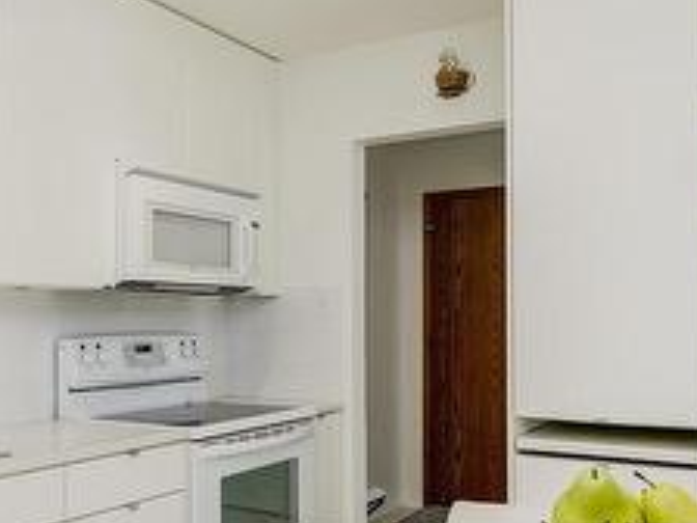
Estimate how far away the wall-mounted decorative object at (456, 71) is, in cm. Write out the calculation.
Endpoints: (451, 48), (451, 99)
Actual size ≈ 20.7 cm
Size in pixels = 99 − 48 = 51 px
Focal length ≈ 770 px
Depth = focal length × actual size ÷ size in pixels = 770 × 20.7 ÷ 51 = 312.5 cm
